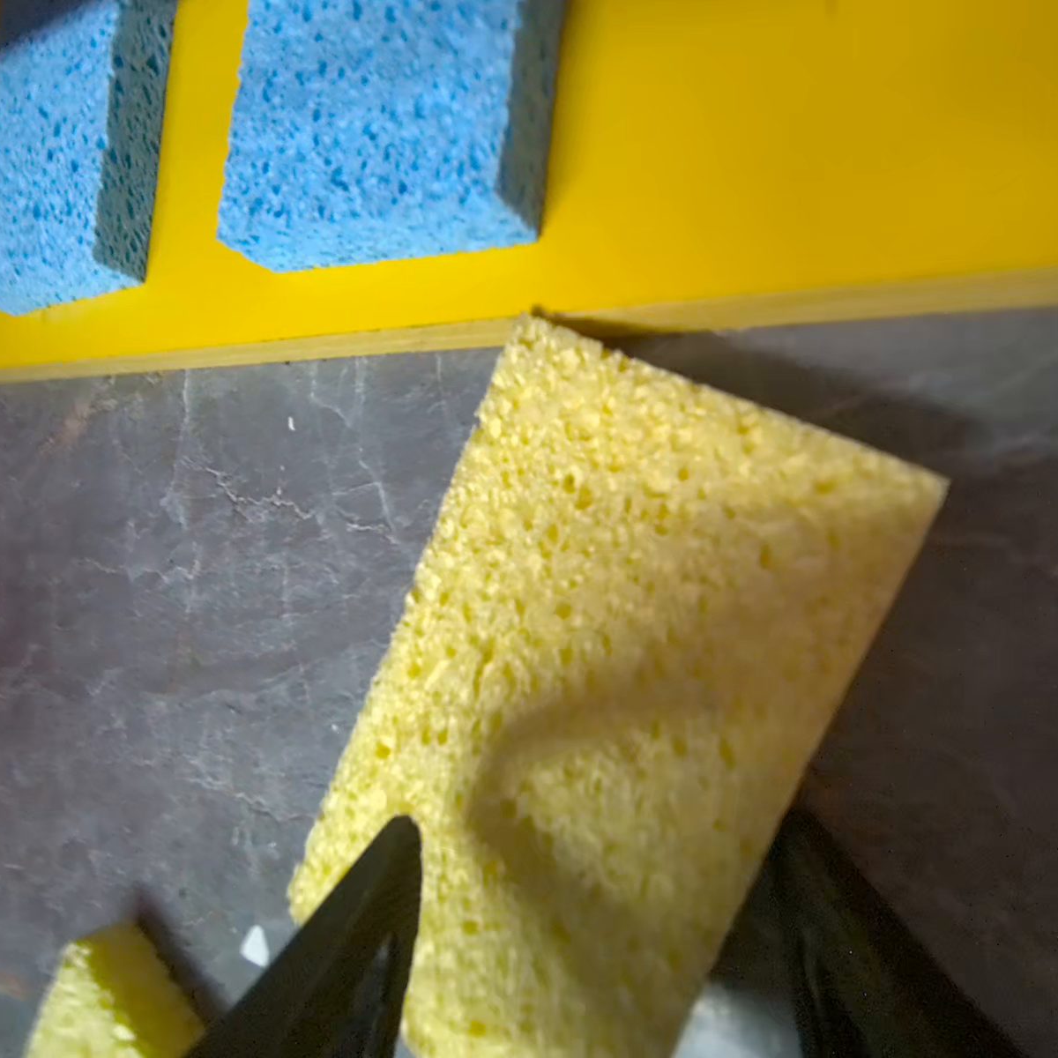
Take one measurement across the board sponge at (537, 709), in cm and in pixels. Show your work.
Physical size ≈ 7.0 cm
Endpoints: (387, 650), (786, 809)
Size in the image = √((786 − 387)² + (809 − 650)²) = 430 px
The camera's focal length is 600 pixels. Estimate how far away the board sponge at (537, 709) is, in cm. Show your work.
Depth = focal length × physical size ÷ size in the image = 600 × 7.0 ÷ 430 = 9.8 cm
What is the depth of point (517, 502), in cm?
10.2
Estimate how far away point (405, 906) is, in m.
0.074
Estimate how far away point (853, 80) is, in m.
0.092
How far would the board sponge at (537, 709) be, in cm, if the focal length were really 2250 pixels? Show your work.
Depth = focal length × physical size ÷ size in the image = 2250 × 7.0 ÷ 430 = 36.6 cm
